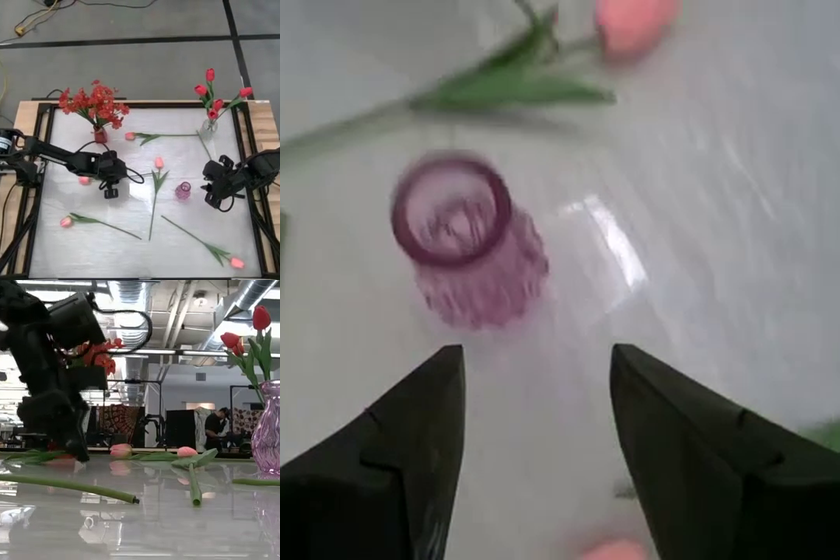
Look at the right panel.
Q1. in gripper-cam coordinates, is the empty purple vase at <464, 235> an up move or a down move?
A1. Up.

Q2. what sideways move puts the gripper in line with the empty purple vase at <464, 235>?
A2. Left by 1.9cm.

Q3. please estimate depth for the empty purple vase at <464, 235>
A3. ~15.5cm.

